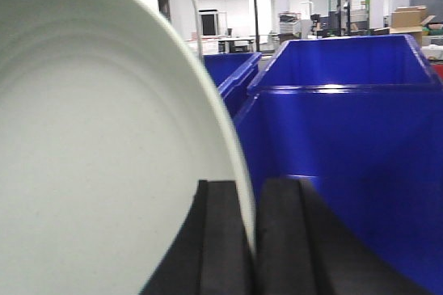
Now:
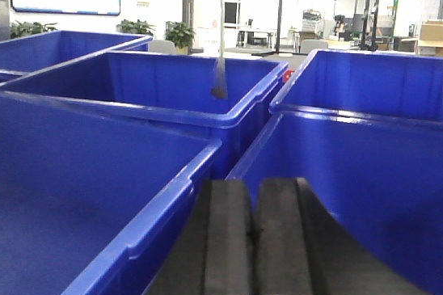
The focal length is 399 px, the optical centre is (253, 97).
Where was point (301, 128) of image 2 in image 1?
[277, 104]
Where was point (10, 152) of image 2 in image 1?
hidden
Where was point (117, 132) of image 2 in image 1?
hidden
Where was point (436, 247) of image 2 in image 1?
[405, 191]
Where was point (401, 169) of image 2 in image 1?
[366, 127]
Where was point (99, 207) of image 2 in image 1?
hidden
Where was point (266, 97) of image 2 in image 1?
[243, 81]
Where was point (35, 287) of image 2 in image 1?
hidden
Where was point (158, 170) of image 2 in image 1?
hidden
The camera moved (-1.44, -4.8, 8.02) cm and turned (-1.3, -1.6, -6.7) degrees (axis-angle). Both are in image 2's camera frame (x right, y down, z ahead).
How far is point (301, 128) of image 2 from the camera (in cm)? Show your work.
Same point in image 1: (277, 104)
Lens distortion: small
With the camera's turn undone = (277, 104) rotated by (1.3, 1.6, 6.7) degrees = (288, 98)
Disparity in y = 98 − 128 = -30 px
Pixels from centre = 98 − 97 = 1 px
Depth = (focal length × move down − pixels from centre × move ahead) / disparity = (399 × (-4.8) − 1 × 8.02) / (-30) = (-1915.2 − 8.02) / (-30) = -1923.22 / (-30) = 64.1 cm
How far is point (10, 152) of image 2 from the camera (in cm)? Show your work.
Same point in image 1: hidden, so can't triangulate
Estimated depth ≈ 63.6 cm
